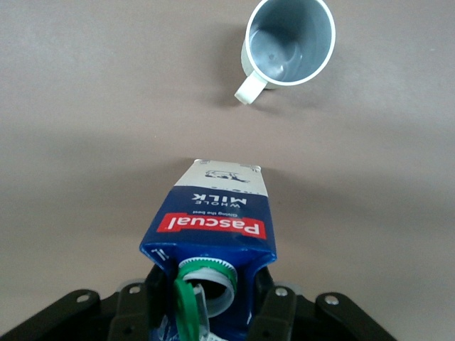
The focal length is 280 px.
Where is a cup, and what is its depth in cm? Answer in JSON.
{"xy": [289, 37], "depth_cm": 33.3}
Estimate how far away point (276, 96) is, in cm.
35.1
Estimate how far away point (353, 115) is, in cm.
35.9
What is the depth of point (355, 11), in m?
0.33
